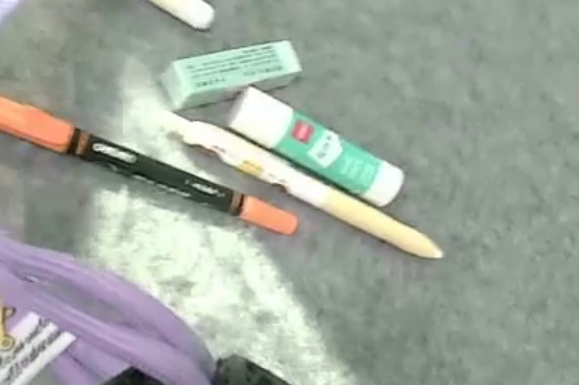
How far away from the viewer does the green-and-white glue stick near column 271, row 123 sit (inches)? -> It's roughly 11.5 inches from the lens.
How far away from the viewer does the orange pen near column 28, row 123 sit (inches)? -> It's roughly 10.0 inches from the lens.
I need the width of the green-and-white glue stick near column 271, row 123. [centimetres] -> Maybe 1.9 centimetres.
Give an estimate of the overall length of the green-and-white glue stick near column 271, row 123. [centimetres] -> It's 8.3 centimetres long.
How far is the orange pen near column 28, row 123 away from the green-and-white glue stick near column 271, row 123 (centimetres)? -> 9.8 centimetres
